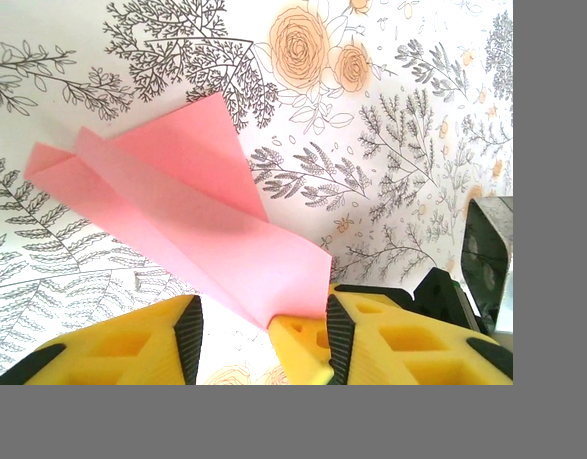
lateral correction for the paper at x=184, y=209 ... left
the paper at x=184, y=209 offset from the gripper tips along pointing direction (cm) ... 5.2
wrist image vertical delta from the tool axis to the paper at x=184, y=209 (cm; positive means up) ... +0.5
